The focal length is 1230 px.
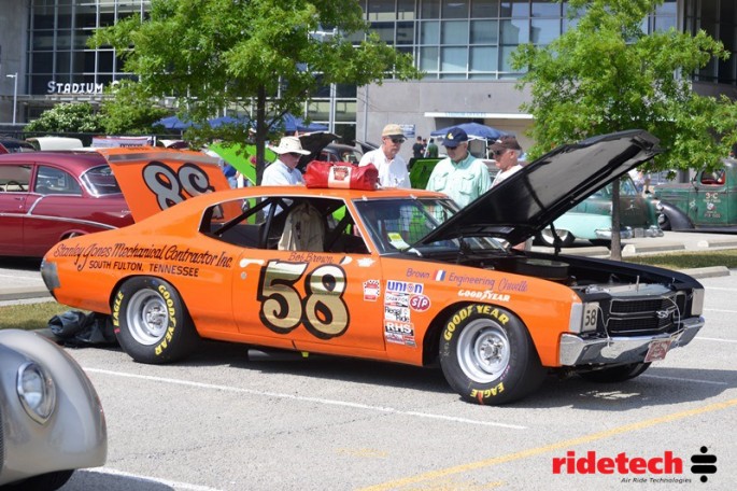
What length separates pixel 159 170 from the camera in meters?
11.1

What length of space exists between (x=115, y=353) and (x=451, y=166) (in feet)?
13.5

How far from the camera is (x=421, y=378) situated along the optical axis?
9.31 metres

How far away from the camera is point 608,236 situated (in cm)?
2414

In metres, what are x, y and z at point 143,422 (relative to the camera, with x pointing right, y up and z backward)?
(-1.39, -1.09, -7.56)

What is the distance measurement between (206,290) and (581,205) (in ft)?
53.6

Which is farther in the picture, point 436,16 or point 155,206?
point 436,16

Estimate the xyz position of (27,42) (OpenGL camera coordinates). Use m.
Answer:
(-17.52, 10.42, -62.94)

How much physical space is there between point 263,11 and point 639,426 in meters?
10.2

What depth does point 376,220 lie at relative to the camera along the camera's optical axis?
898 centimetres

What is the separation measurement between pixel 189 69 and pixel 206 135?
115 centimetres

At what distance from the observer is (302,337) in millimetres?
8906

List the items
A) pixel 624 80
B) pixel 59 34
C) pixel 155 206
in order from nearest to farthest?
pixel 155 206
pixel 624 80
pixel 59 34

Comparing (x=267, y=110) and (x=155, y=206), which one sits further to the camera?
(x=267, y=110)

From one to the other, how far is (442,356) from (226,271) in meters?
1.87

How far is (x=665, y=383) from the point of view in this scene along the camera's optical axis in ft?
30.5

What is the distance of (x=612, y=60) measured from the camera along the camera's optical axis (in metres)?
18.9

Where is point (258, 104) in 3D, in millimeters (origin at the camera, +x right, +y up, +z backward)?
(-1538, 1967, -17172)

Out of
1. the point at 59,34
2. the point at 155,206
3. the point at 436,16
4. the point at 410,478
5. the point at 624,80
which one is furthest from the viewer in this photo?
the point at 59,34

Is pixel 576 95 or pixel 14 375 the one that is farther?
pixel 576 95

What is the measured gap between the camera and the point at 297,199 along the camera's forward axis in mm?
9547

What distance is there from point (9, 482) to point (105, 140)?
80.5ft

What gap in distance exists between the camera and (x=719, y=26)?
49.4 meters
